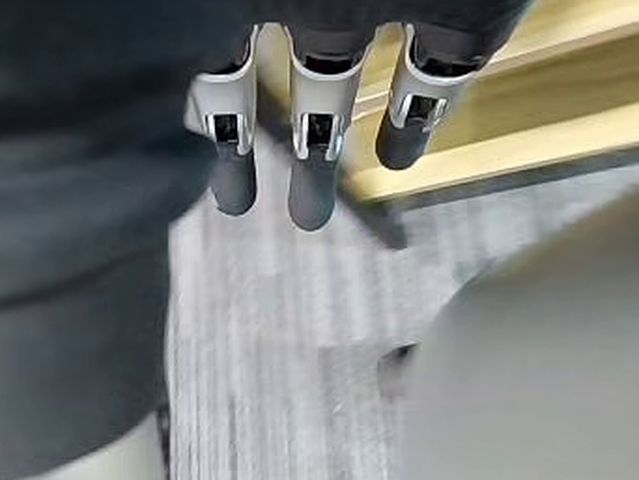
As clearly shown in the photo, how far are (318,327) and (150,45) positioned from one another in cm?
60.1

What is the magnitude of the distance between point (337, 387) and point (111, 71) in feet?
1.961

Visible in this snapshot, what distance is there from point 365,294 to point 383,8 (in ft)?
1.829

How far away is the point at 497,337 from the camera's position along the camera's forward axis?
0.478ft

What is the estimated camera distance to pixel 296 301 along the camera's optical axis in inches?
25.75

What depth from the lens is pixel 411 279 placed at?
61.2 centimetres

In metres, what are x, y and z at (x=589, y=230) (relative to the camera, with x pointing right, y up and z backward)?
(0.066, 0.003, -0.145)

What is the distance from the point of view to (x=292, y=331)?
649mm

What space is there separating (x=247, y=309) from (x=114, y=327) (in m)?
0.624

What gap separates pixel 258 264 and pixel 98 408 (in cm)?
62.4

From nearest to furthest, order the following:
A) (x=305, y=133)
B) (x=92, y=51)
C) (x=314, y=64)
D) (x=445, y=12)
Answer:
(x=92, y=51) < (x=445, y=12) < (x=314, y=64) < (x=305, y=133)

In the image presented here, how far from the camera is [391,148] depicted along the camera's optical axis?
6.44 inches

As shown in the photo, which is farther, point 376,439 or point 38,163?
point 376,439

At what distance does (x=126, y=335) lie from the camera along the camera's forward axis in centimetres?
5.9

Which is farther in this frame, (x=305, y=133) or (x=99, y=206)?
(x=305, y=133)

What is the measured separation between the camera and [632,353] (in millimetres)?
118

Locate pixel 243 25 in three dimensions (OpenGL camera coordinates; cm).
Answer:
(-0.9, 2.7, -6.9)

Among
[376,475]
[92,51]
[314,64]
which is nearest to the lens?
[92,51]

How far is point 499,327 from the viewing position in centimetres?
14.7

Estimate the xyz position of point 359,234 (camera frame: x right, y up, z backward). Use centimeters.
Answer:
(4.4, 0.7, -64.2)

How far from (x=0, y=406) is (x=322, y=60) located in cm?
9.6

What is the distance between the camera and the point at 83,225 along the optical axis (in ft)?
0.164

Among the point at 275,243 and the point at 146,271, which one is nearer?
the point at 146,271
